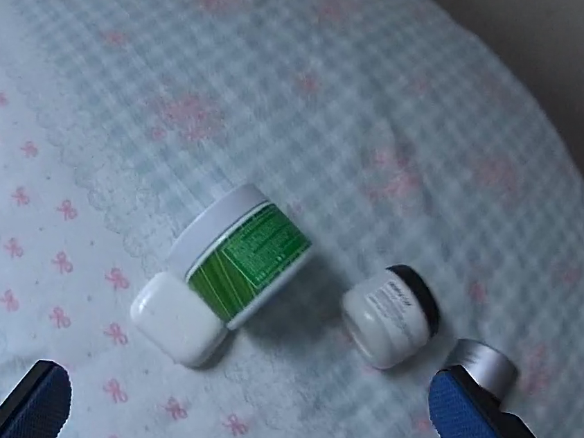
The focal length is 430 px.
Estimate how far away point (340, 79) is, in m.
0.302
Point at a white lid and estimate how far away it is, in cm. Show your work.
Position in the image: (199, 235)
Edges: (169, 267), (256, 187)
Span in the image = √((256 − 169)² + (267 − 187)²) = 118 px
Actual span ≈ 6.4 cm
Distance = focal length × actual span ÷ span in the image = 430 × 6.4 ÷ 118 = 23.3 cm
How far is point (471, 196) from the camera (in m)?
0.288
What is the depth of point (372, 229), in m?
0.279
